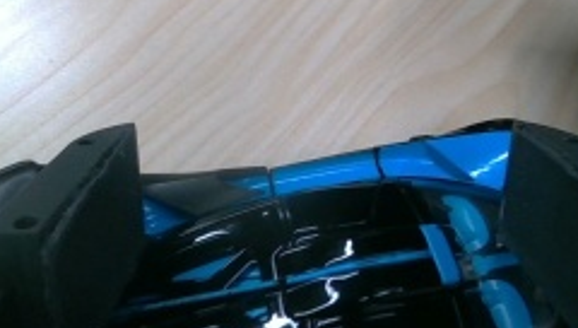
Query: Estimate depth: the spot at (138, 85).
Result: About 159 mm
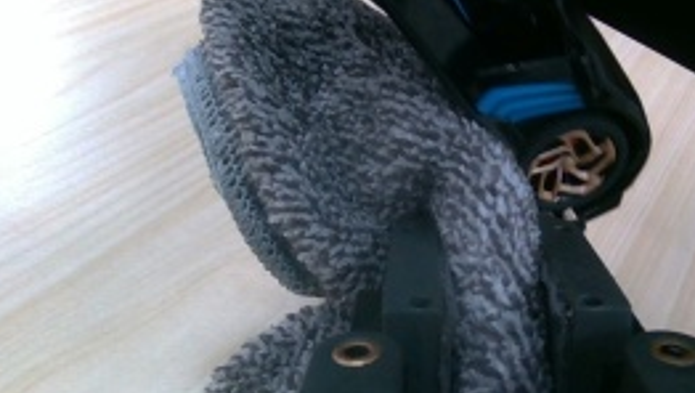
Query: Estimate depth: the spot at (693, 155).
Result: About 308 mm
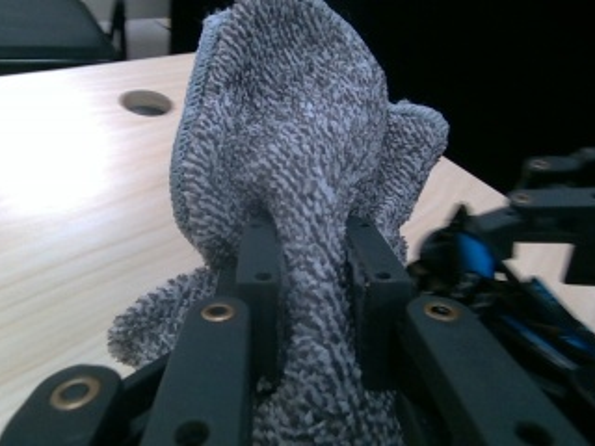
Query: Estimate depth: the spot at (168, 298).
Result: About 107 mm
